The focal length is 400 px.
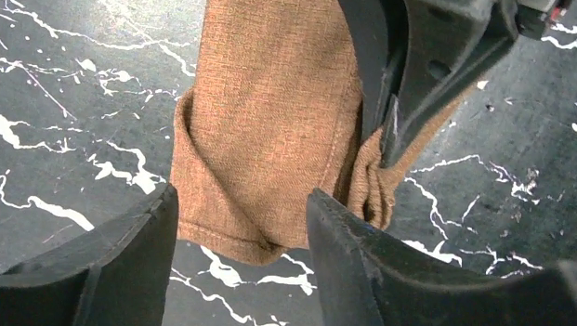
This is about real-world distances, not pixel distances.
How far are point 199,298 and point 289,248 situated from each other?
0.071m

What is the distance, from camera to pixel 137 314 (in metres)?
0.093

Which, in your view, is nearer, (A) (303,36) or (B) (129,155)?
(A) (303,36)

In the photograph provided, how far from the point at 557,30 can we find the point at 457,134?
0.236 feet

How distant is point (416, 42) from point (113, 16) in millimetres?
168

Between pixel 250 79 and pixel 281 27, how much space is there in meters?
0.031

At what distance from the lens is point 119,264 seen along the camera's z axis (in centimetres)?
7.9

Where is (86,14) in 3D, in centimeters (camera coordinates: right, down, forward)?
(-11.5, -8.5, 21.4)

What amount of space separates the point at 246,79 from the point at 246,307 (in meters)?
0.137

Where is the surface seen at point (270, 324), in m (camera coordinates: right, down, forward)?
(-0.011, 0.098, 0.248)

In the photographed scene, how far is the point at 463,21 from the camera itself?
0.107m

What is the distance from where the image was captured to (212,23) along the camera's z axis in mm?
200

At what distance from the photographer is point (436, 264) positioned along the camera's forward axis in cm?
8.3

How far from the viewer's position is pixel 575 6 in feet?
0.709

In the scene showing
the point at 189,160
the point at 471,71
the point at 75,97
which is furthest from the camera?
the point at 75,97

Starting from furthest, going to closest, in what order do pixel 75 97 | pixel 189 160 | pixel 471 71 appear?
pixel 75 97
pixel 189 160
pixel 471 71

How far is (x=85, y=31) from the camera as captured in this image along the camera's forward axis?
216 mm

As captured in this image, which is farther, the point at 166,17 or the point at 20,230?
the point at 20,230

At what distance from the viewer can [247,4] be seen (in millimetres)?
200

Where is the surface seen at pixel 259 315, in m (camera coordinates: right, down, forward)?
(-0.018, 0.092, 0.247)

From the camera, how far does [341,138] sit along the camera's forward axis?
213mm

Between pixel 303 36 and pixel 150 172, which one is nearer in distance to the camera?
pixel 303 36

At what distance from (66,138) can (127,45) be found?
0.067m
